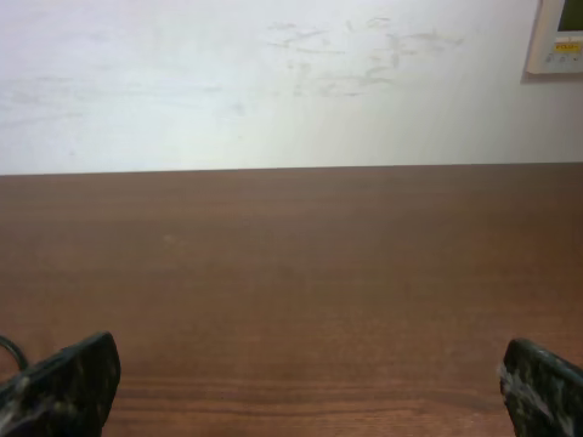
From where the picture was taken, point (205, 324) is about 34.4 centimetres away.
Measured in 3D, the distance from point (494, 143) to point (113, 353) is 63.1 centimetres.
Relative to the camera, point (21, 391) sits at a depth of 6.7 centimetres.
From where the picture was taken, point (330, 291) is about 37.0 centimetres away.
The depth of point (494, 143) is 59.4 centimetres.
